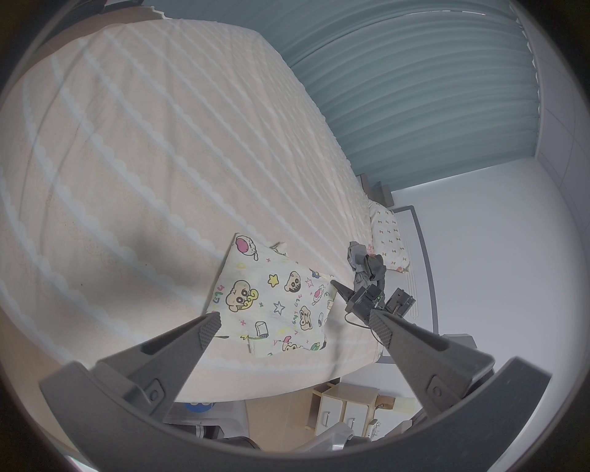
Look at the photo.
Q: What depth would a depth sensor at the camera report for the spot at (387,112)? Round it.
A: 40 in
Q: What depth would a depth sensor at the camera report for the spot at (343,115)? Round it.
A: 45 in
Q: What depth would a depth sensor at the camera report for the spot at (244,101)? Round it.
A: 14 in
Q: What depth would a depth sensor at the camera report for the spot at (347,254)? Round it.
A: 27 in
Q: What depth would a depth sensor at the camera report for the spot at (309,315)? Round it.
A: 12 in
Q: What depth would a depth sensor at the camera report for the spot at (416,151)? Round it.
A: 49 in
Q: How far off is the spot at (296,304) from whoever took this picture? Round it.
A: 12 in
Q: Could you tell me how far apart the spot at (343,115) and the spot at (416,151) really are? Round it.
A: 33 in
